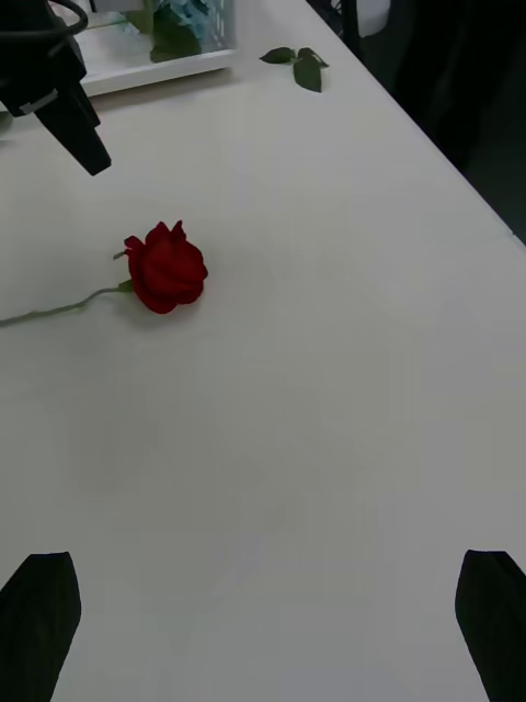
The actual distance between the stem @ (103, 291) and the rose @ (164, 271) is close to 10.2 centimeters.
A gripper closing on the rose @ (164, 271) needs an opening of about 7.9 centimeters.
